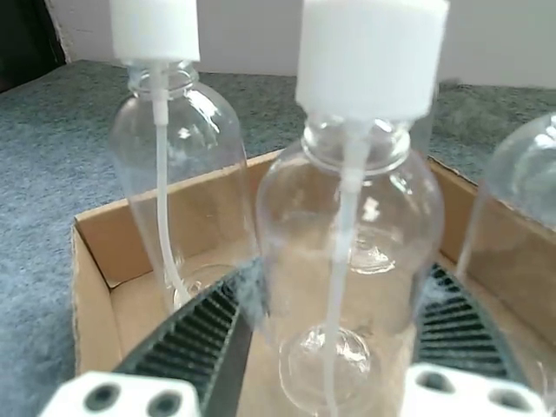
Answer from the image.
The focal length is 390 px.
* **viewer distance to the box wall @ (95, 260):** 174 millimeters
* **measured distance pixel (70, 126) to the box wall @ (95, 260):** 209 millimeters
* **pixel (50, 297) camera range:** 188 millimeters
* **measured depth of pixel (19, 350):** 166 millimeters
